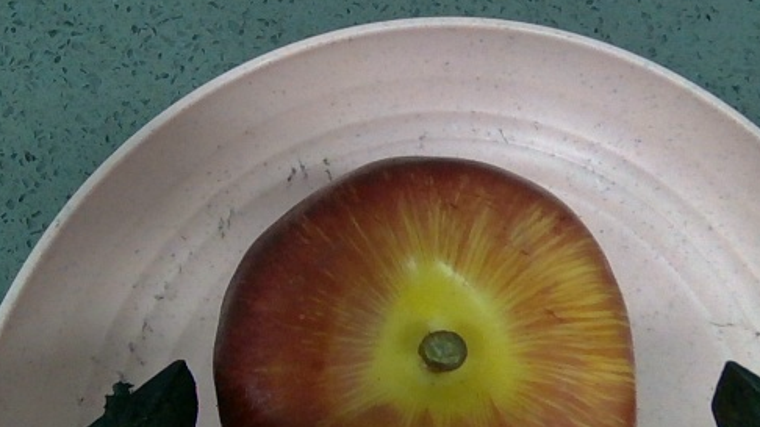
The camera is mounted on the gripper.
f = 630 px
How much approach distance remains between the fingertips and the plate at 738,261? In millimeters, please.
68 mm
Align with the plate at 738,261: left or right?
right
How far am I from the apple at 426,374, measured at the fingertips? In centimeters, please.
1.3 cm
